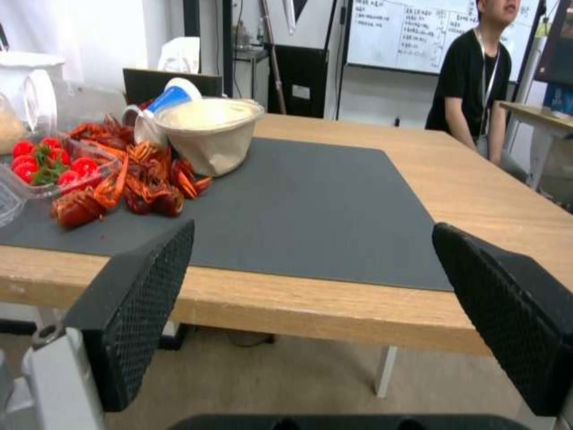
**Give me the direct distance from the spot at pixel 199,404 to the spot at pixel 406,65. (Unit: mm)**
2427

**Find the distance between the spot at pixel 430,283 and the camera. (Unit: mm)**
259

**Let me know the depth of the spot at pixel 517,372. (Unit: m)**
0.080

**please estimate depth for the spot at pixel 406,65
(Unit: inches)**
96.2

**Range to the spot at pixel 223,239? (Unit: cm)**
29.8

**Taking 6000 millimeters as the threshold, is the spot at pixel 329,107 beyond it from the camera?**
nope

